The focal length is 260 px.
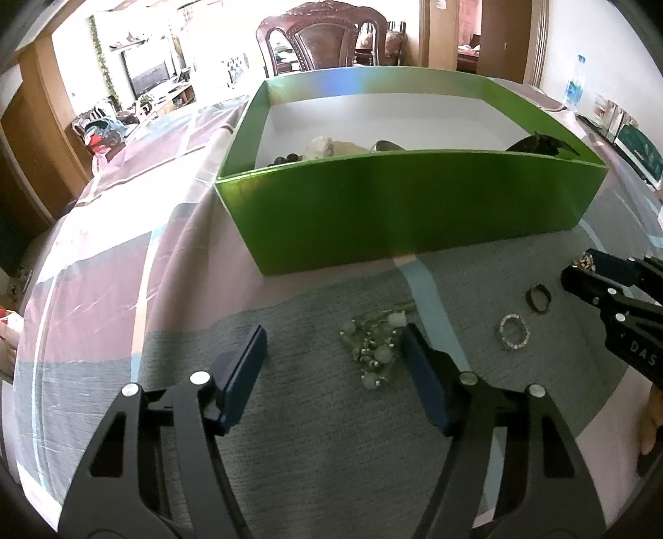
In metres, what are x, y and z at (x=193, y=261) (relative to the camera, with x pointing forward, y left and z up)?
(0.156, 0.095, 0.002)

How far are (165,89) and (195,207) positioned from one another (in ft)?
15.36

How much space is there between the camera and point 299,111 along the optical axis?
24.8 cm

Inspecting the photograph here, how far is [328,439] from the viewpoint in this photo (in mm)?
97

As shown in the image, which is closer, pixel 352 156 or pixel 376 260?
pixel 352 156

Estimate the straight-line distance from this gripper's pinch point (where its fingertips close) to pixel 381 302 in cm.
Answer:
3.1

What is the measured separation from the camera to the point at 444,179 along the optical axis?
106 mm

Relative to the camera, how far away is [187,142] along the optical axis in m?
0.31

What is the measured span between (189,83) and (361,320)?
5.17 metres

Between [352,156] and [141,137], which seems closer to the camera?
[352,156]

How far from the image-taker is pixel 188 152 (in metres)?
0.29

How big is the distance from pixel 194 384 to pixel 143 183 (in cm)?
31.5

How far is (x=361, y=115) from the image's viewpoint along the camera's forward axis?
258 mm

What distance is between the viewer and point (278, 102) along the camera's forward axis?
0.24 meters

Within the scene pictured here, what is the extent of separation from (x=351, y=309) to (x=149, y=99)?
4133 millimetres

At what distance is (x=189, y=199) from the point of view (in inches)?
7.53

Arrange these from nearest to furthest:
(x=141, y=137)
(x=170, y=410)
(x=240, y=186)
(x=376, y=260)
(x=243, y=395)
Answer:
(x=170, y=410)
(x=243, y=395)
(x=240, y=186)
(x=376, y=260)
(x=141, y=137)

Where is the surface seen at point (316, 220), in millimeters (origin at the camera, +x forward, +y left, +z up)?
(120, 7, 21)

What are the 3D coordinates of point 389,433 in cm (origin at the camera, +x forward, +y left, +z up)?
(9.6, -2.6, -7.7)

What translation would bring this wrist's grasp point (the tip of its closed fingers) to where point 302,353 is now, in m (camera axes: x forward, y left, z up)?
(-0.008, 0.015, -0.011)

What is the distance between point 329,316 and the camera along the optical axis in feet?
0.44

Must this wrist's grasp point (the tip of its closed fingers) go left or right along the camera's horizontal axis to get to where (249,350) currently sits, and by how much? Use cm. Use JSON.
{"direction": "left", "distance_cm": 3.2}

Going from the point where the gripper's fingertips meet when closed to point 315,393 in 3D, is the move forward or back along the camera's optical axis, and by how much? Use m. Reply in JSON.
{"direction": "back", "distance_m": 0.020}

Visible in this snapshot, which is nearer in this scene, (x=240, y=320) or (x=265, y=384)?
(x=265, y=384)

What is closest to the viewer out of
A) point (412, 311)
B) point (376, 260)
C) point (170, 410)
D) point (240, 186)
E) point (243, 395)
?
point (170, 410)

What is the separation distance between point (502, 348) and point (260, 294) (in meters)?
0.14

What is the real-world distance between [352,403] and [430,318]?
0.06 m
